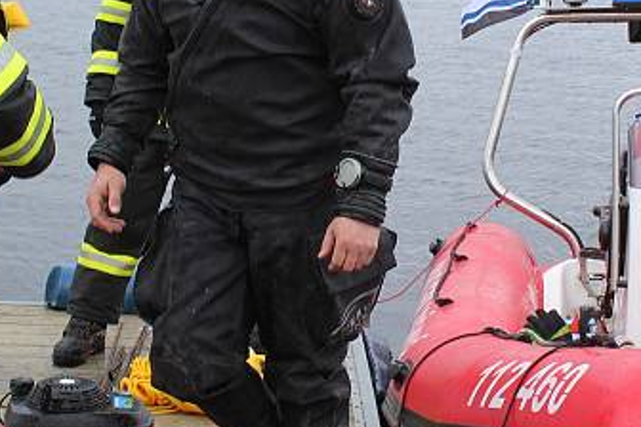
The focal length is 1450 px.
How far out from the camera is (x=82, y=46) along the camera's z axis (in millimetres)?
22424

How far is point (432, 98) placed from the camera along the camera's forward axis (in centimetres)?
1734

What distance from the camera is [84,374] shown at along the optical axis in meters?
4.62

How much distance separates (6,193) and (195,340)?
10189mm

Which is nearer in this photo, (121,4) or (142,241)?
(142,241)

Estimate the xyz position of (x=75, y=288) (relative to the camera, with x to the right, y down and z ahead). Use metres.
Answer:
(-0.76, 0.23, 4.54)

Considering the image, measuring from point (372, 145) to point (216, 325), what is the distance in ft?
1.70

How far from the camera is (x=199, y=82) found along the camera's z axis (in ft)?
9.79

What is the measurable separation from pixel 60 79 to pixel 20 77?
55.0 ft

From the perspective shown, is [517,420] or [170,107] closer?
[170,107]

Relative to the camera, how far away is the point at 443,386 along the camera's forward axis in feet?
14.6

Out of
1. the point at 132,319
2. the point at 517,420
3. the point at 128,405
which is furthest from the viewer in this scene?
the point at 132,319

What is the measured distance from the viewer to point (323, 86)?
296 cm

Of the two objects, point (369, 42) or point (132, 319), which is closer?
point (369, 42)

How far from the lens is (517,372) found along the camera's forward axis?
4.24 meters

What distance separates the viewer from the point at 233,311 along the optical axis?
3.03m

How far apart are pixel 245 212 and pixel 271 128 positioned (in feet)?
0.60

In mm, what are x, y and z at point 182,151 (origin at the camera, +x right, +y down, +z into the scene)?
(-294, -132, 3093)

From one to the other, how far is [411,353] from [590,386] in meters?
1.02

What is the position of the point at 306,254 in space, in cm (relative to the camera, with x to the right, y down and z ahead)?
(-3, 8, 299)

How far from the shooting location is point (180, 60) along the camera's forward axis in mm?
3003

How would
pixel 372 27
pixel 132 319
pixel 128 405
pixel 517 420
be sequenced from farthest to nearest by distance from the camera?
pixel 132 319 > pixel 517 420 > pixel 128 405 > pixel 372 27

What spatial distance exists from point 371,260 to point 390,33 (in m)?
0.45
